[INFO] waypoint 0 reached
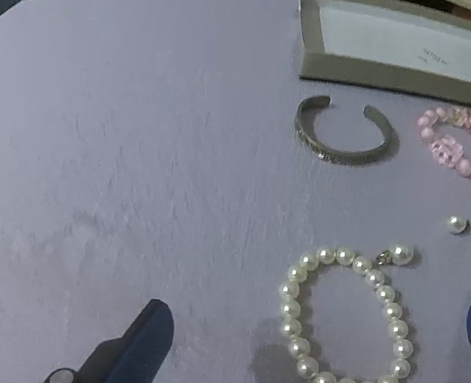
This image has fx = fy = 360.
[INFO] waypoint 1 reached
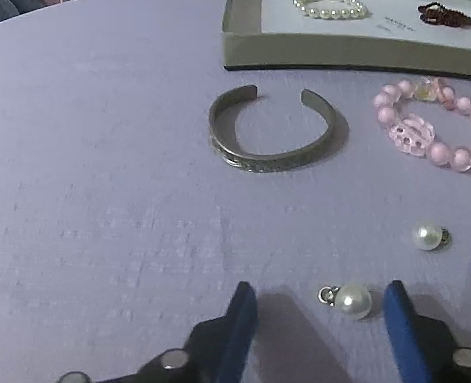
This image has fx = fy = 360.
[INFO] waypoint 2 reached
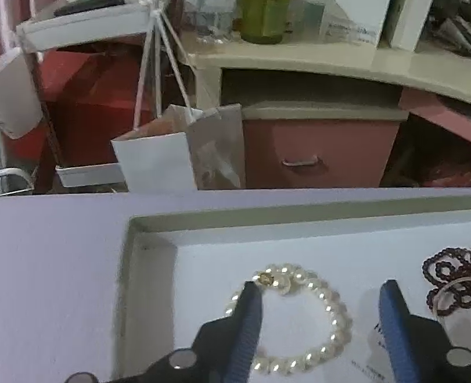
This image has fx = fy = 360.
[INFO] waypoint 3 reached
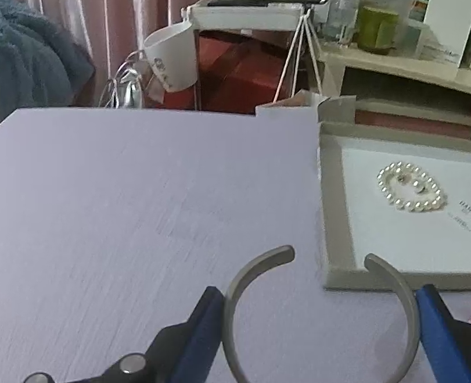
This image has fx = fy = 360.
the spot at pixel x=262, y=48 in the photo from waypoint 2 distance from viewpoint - 527 mm
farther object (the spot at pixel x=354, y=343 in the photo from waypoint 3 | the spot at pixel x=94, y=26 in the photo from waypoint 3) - the spot at pixel x=94, y=26 in the photo from waypoint 3
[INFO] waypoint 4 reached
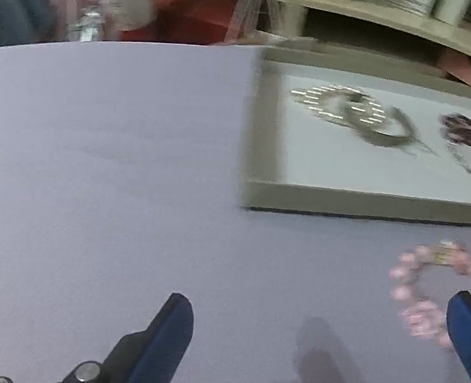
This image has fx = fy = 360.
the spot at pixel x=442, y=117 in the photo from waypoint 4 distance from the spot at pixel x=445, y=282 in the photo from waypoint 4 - 207 mm
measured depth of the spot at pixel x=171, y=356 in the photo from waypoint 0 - 145 mm
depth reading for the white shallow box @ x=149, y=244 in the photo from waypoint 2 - 230 mm
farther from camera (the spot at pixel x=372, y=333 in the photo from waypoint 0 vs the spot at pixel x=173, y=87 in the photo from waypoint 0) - the spot at pixel x=173, y=87 in the photo from waypoint 0
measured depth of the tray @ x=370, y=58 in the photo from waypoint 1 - 219 mm
